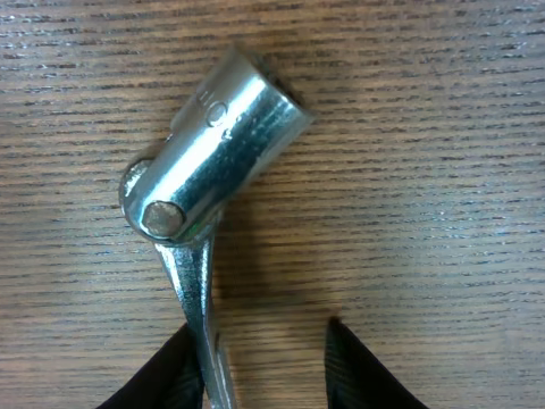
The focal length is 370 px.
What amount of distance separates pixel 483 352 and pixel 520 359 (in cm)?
1.2

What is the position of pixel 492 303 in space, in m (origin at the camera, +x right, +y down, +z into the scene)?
(0.055, 0.025, 0.093)

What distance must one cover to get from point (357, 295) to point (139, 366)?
0.064 meters

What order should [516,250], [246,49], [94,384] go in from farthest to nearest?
[94,384] → [516,250] → [246,49]

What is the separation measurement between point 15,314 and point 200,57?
0.261 ft

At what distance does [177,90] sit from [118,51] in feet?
0.037

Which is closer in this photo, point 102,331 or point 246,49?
point 246,49

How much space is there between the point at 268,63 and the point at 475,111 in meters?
0.039

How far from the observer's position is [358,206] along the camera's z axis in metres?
0.077

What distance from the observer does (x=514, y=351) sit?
0.103 metres

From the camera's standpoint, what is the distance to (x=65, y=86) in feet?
0.207

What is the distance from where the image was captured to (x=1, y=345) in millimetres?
97

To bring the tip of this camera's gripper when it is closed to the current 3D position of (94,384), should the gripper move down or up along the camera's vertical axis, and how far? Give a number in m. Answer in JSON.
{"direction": "down", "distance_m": 0.018}

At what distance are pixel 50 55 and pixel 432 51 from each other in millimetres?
64

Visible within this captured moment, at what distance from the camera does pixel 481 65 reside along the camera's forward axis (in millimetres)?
63

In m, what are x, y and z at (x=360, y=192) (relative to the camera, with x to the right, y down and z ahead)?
(0.018, -0.002, 0.075)

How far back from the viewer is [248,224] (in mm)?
79

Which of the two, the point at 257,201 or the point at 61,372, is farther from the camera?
the point at 61,372

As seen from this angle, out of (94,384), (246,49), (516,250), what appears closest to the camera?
(246,49)

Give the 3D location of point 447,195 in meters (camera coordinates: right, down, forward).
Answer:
(0.036, -0.002, 0.076)

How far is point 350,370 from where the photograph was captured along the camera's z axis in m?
0.068

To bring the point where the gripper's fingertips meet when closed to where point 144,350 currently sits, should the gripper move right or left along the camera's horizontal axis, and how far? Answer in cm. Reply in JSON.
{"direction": "left", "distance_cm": 3.3}

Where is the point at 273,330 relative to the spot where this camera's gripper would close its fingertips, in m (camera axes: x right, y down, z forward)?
(0.002, -0.002, 0.001)

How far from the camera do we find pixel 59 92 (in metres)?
0.063

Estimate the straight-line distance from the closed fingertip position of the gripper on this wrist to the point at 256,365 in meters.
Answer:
0.013

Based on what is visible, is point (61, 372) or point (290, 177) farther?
point (61, 372)

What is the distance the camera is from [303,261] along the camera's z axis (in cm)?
8.4
